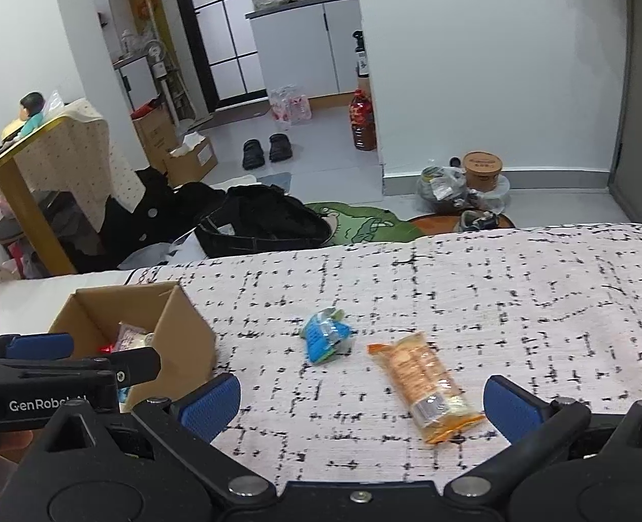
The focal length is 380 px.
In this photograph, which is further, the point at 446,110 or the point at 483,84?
the point at 446,110

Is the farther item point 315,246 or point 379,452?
point 315,246

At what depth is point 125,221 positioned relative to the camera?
4.296ft

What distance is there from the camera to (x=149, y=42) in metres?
2.407

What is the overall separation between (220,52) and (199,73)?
0.825 ft

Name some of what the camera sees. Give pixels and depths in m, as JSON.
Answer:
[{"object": "draped table", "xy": [45, 153], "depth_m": 0.983}, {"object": "orange packet", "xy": [421, 389], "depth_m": 0.265}, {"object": "blue packet", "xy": [325, 338], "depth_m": 0.330}, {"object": "open cardboard box", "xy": [188, 336], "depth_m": 0.316}]

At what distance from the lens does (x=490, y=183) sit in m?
1.144

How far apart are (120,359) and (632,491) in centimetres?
20.6

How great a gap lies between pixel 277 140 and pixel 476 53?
1.086 meters

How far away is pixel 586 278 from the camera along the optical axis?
0.297m

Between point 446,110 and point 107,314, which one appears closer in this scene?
point 107,314

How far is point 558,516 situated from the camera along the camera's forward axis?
0.039 meters

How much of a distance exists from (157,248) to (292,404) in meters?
1.148

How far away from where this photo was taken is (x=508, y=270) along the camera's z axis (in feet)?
1.180

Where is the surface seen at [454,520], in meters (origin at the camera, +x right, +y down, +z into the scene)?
(0.019, 0.039, 0.045)

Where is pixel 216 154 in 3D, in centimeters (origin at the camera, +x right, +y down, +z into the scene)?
(-63.7, -64.2, 218.0)

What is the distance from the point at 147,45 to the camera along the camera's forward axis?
2405 mm

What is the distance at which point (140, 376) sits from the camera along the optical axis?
0.180 m
